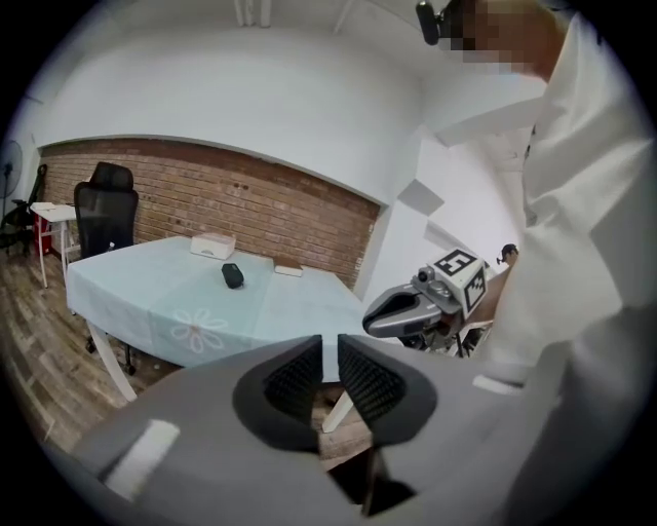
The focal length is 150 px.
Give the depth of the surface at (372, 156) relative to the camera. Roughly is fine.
Roughly 103 cm

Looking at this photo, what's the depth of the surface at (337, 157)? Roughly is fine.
Roughly 96 cm

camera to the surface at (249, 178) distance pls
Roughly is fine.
Roughly 95 cm

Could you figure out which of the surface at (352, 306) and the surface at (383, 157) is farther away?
The surface at (383, 157)

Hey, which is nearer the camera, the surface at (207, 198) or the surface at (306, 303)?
The surface at (306, 303)

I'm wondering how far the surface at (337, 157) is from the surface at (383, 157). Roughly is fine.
Roughly 39 cm

